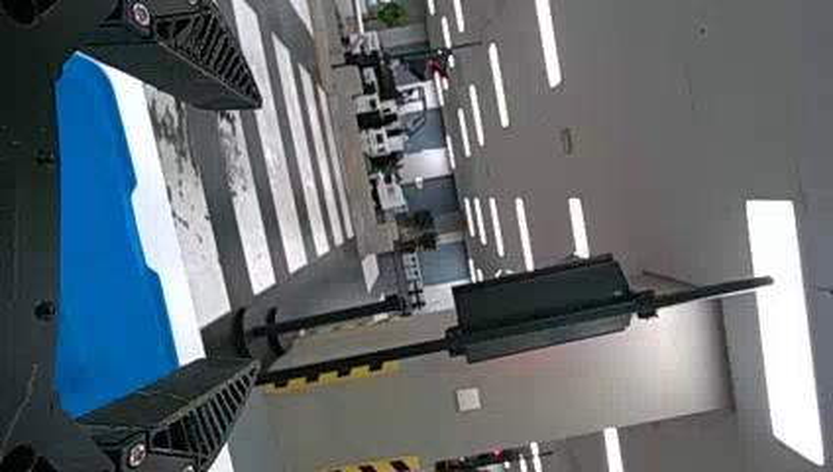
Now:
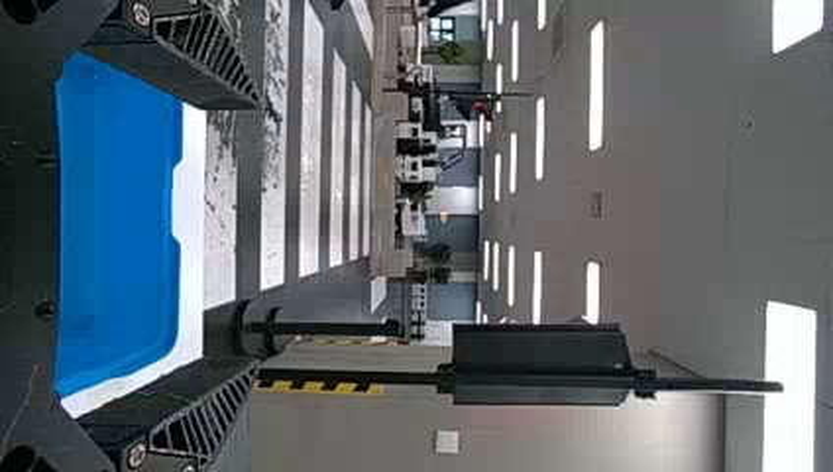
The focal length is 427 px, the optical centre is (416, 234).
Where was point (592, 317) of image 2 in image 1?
[583, 252]
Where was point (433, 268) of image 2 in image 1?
[419, 235]
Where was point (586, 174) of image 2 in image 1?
[551, 112]
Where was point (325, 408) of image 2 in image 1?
[344, 394]
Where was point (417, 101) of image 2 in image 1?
[368, 71]
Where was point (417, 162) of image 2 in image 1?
[381, 133]
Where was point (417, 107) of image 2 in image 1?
[370, 77]
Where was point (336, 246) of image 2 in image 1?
[320, 235]
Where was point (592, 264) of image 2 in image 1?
[573, 200]
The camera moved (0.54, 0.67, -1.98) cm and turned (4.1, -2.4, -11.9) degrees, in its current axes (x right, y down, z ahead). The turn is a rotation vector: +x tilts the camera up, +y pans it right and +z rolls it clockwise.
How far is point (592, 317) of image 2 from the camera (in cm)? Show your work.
Same point in image 1: (583, 252)
Lens distortion: small
Corrected for the turn = (583, 252) rotated by (-4.1, 2.4, 11.9) degrees = (595, 320)
Parallax in x = 595 - 592 = 3 px, too small to triangulate
Estimated depth ≈ 433.1 cm
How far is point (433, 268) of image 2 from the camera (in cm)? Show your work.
Same point in image 1: (419, 235)
Lens distortion: small
Corrected for the turn = (419, 235) rotated by (-4.1, 2.4, 11.9) degrees = (433, 268)
Parallax in x = 433 - 433 = 0 px, too small to triangulate
Estimated depth ≈ 1264.7 cm
